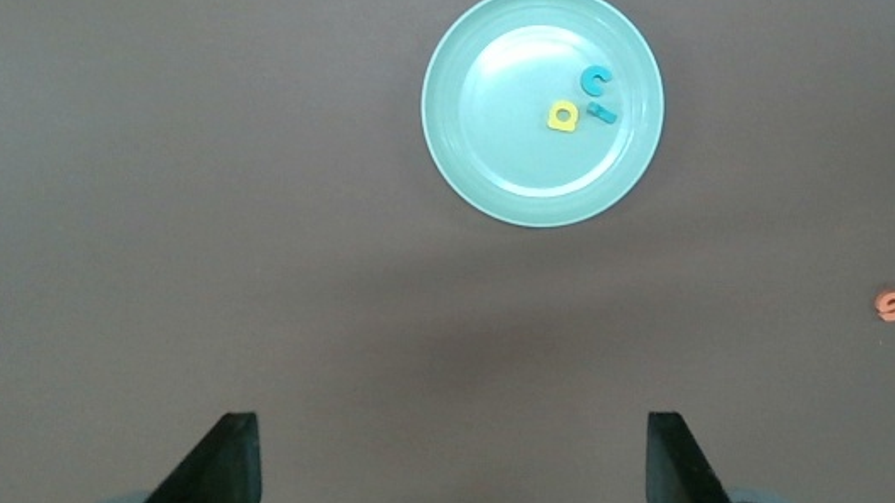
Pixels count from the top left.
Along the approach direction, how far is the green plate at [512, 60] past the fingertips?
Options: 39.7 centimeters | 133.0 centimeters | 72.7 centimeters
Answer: 39.7 centimeters
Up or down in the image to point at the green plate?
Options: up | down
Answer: up
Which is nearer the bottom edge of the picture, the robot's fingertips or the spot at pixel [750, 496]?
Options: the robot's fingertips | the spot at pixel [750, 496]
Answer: the spot at pixel [750, 496]
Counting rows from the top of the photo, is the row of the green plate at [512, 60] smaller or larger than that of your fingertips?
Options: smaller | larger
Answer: smaller
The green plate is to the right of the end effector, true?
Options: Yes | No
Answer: Yes
